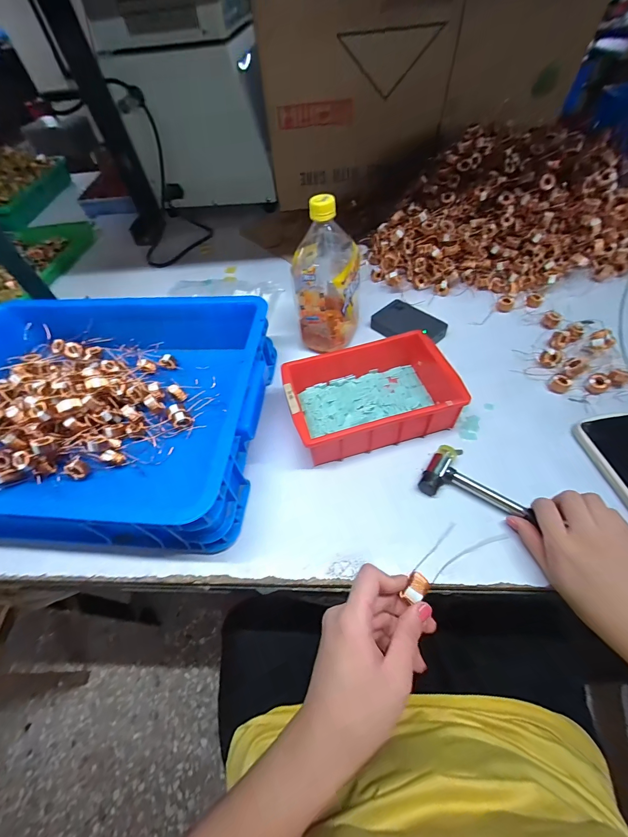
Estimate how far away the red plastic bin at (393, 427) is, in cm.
43.1
